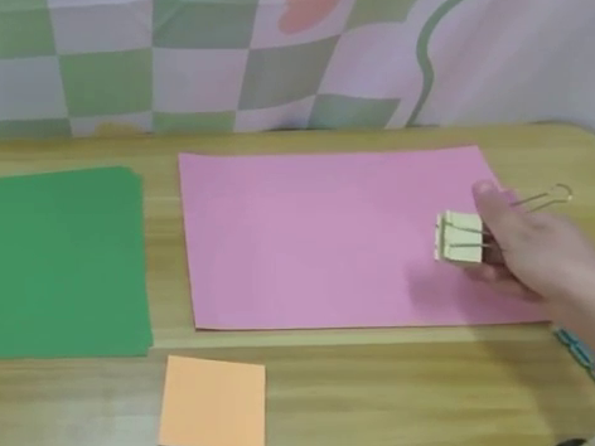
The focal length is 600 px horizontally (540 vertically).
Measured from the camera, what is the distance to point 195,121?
2.029 feet

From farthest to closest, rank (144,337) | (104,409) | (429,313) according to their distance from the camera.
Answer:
(429,313)
(144,337)
(104,409)

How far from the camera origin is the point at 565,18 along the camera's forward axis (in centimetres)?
59.4

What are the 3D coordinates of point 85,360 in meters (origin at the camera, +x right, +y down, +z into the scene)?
(-0.162, 0.120, 0.445)

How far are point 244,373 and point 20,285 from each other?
202 mm

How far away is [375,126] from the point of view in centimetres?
68.1

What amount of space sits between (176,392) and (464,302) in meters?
0.254

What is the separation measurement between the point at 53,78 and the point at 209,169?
17.7cm

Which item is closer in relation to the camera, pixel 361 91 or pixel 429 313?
pixel 429 313

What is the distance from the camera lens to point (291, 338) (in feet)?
1.610

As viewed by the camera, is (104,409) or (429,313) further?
(429,313)

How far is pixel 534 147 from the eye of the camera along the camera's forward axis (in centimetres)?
70.2

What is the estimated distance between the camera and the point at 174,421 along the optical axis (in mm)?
430

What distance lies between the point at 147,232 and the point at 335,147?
22.4 cm

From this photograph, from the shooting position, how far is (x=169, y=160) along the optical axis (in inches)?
23.36

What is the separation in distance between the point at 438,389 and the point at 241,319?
0.154 meters

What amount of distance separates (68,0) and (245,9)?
5.61 inches

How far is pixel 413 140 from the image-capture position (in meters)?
0.676

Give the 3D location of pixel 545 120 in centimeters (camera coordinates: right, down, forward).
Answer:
(24.2, -11.5, 71.5)

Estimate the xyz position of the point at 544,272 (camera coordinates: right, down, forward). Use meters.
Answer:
(0.150, 0.036, 0.440)

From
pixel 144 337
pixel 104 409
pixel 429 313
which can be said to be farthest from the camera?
pixel 429 313

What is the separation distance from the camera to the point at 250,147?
628mm

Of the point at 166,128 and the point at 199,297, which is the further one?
the point at 166,128
